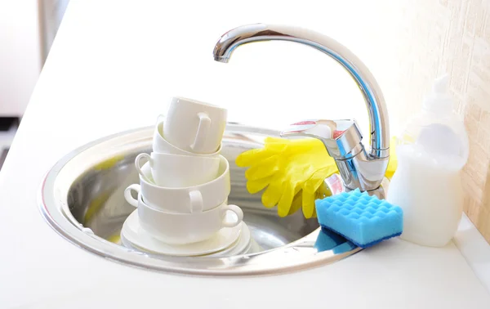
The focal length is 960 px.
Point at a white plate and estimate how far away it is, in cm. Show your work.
Position in the image: (176, 250)
Edge pixels: (121, 235), (248, 237)
Size in pixels = sqrt((248 - 121)**2 + (237 - 235)**2) = 127 px
Actual size ~ 15.7 cm
Distance = focal length * actual size / size in pixels = 960 * 15.7 / 127 = 118.7 cm
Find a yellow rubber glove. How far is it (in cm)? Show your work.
Position in the image: (287, 172)
Edge pixels: (245, 173), (336, 170)
Size in pixels = sqrt((336 - 245)**2 + (173 - 170)**2) = 91 px
Actual size ~ 12.4 cm
Distance = focal length * actual size / size in pixels = 960 * 12.4 / 91 = 130.8 cm
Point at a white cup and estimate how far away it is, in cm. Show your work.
Position in the image: (186, 222)
Edge pixels: (140, 223), (241, 221)
Size in pixels = sqrt((241 - 140)**2 + (223 - 221)**2) = 101 px
Actual size ~ 12.1 cm
Distance = focal length * actual size / size in pixels = 960 * 12.1 / 101 = 115.0 cm
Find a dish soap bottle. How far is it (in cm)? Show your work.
Position in the image: (430, 170)
Edge pixels: (425, 245), (438, 78)
Size in pixels = sqrt((438 - 425)**2 + (245 - 78)**2) = 168 px
Actual size ~ 18.2 cm
Distance = focal length * actual size / size in pixels = 960 * 18.2 / 168 = 104.0 cm
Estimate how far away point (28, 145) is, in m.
1.31
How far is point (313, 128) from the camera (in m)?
1.14
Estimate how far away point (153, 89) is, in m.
1.58
